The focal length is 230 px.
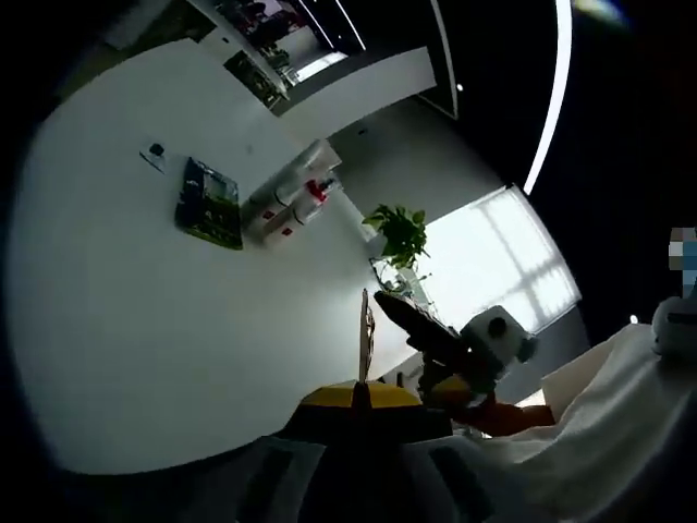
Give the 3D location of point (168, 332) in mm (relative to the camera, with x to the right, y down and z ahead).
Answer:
(-174, 53, 152)

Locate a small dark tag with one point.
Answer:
(156, 150)

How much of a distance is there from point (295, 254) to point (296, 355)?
0.223 meters

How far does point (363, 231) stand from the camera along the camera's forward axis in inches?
55.61

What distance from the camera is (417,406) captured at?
7.4cm

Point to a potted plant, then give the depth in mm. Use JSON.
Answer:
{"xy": [401, 227], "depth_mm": 1187}

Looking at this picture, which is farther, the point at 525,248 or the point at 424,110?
the point at 424,110

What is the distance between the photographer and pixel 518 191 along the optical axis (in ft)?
7.645

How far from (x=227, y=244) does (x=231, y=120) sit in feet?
1.394

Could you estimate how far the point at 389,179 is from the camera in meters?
2.910

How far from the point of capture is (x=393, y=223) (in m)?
1.199

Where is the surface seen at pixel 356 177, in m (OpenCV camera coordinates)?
(-0.032, -1.387, 3.069)

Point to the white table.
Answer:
[163,338]

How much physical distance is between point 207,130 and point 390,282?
1.113 m

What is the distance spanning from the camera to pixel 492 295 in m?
2.289

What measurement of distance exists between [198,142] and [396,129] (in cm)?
350.0

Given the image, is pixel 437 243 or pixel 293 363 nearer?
pixel 293 363

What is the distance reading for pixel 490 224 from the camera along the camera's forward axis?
2.426m

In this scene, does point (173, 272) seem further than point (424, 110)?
No

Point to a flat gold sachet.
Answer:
(366, 331)

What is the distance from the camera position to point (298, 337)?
1.121 ft
